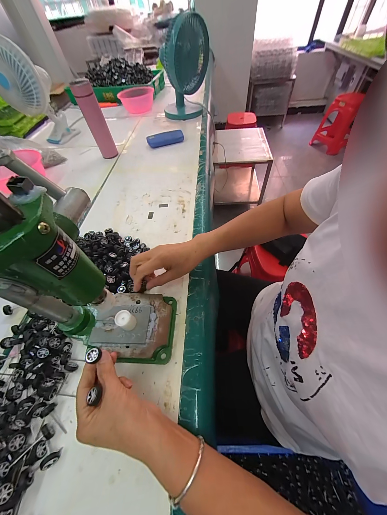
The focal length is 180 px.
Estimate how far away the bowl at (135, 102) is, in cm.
99.4
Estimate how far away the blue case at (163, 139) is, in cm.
75.6
